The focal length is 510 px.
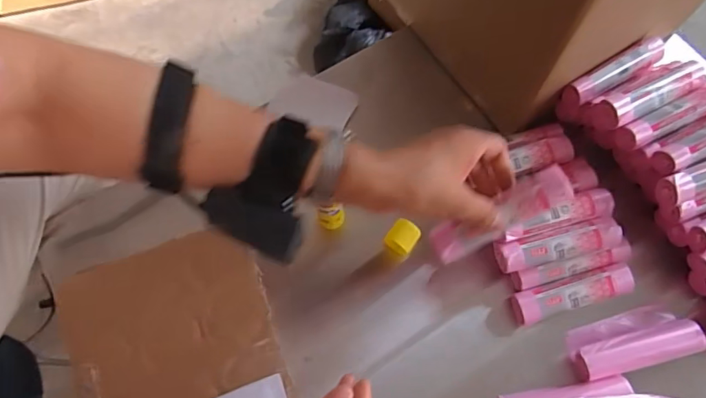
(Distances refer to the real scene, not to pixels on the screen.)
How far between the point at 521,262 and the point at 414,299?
232mm

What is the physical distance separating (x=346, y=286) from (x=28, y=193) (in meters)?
0.410

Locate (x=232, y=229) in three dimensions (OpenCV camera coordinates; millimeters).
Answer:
(-83, 21, 352)

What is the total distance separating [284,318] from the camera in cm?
74.4

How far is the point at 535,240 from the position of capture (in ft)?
1.691

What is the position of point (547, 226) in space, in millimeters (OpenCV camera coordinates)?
(197, 28, 516)

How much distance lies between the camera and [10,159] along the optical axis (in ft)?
1.031

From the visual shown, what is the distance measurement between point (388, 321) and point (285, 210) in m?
0.414

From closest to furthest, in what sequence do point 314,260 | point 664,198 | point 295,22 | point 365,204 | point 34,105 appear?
point 34,105 → point 365,204 → point 664,198 → point 314,260 → point 295,22

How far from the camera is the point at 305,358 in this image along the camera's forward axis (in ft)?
2.387

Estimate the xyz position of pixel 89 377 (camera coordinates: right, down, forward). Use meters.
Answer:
(-0.263, 0.178, 0.507)

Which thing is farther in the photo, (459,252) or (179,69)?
(459,252)

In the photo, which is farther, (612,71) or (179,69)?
(612,71)

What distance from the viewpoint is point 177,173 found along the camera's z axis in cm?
34.5

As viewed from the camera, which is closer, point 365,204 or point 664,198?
point 365,204

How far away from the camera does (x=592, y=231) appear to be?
20.28 inches

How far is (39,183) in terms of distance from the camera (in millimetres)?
523

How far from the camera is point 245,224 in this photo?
0.349 meters

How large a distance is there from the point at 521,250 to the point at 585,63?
0.670 ft

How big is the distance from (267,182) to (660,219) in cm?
42.9

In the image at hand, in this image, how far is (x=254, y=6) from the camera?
1.265 meters

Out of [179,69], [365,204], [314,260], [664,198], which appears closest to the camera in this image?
[179,69]

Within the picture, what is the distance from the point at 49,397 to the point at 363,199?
0.887 meters
